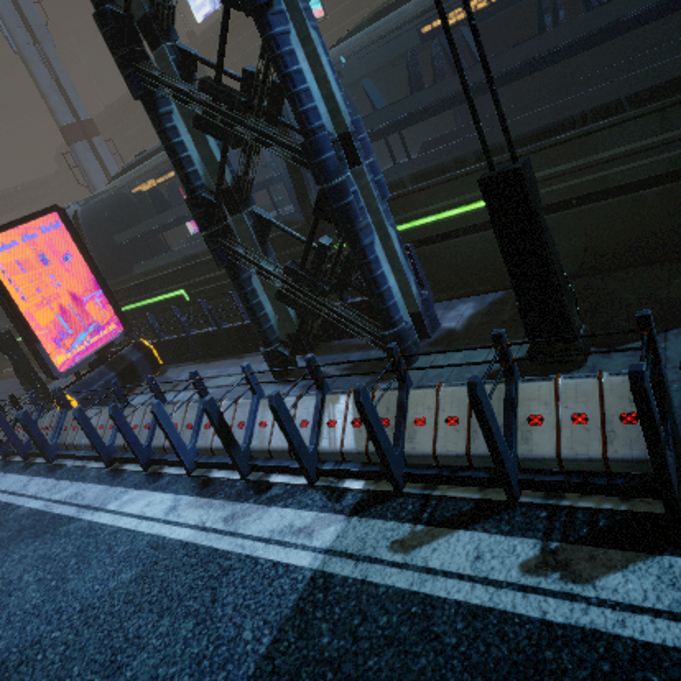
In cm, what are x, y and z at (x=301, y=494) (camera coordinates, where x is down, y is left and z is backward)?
(185, 50, -644)

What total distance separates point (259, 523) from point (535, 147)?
22.0 feet

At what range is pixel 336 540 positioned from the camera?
18.1 ft

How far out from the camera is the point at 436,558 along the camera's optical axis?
191 inches

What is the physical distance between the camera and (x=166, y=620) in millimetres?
5373

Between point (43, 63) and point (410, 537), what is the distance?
3372 cm

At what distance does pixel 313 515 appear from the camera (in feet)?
19.7

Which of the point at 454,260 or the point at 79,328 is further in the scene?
the point at 79,328

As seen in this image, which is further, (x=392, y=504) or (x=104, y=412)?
(x=104, y=412)

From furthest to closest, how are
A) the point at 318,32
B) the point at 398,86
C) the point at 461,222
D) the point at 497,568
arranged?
the point at 398,86
the point at 461,222
the point at 318,32
the point at 497,568

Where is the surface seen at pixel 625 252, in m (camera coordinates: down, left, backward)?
(-1.40, -4.39, -8.69)

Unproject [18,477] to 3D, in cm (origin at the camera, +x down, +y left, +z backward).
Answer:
(292, 690, -1069)

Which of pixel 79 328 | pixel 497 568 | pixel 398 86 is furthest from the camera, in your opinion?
pixel 398 86

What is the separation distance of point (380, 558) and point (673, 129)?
22.2 feet

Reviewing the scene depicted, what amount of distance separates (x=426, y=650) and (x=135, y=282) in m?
13.1

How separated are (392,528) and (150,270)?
41.4 feet

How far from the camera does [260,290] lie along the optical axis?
370 inches

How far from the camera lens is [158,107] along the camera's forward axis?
8009 millimetres

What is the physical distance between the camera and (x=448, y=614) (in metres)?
4.34

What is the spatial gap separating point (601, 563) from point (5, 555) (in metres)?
8.25

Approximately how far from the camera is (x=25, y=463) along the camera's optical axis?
1136 cm

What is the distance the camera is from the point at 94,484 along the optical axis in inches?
352

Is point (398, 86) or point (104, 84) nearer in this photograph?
point (398, 86)
